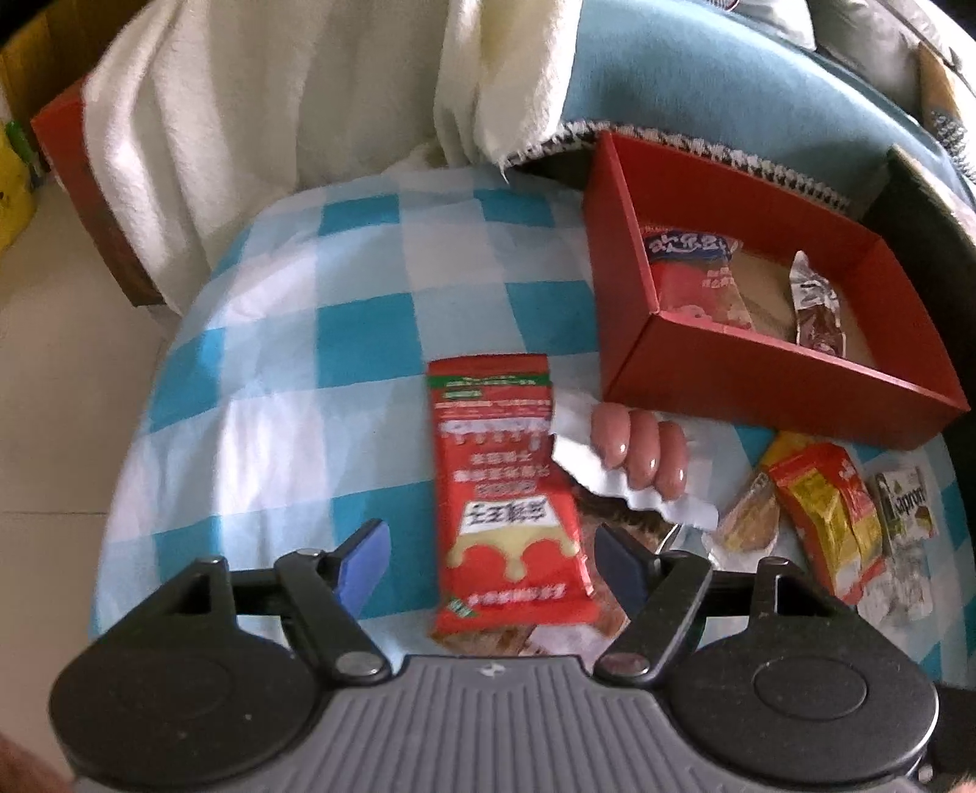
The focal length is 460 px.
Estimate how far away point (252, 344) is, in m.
0.22
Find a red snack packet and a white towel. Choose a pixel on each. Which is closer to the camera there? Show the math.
Red snack packet: at (513, 563), depth ≈ 16.8 cm
White towel: at (218, 108), depth ≈ 21.4 cm
Depths: 16.8 < 21.4
Closer: red snack packet
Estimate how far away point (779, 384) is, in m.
0.20
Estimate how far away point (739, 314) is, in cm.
23.7
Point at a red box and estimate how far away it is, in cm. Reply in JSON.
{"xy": [672, 362], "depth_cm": 19.1}
